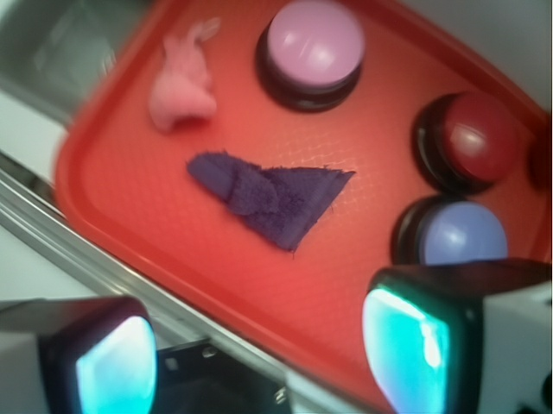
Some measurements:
1. Give me the range from the camera to the surface at (291, 171).
around 22 centimetres
2. Does the surface at (480, 213) lie beyond 50 centimetres of the camera?
no
3. What's the camera depth reading for the surface at (257, 248)?
around 23 centimetres
4. In this photo, does the surface at (353, 28) lie less than 40 centimetres from the point the shot was taken from?
yes
